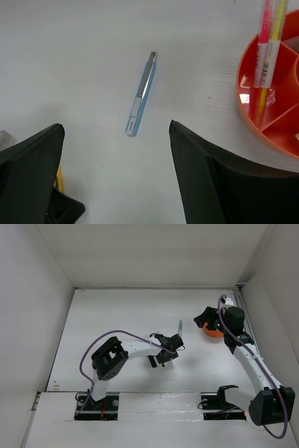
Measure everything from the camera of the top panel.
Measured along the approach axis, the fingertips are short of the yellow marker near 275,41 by 94 mm.
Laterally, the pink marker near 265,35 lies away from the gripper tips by 142 mm to the right.
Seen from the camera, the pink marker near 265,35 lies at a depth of 213 mm.
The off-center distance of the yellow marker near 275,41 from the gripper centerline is 149 mm to the right.
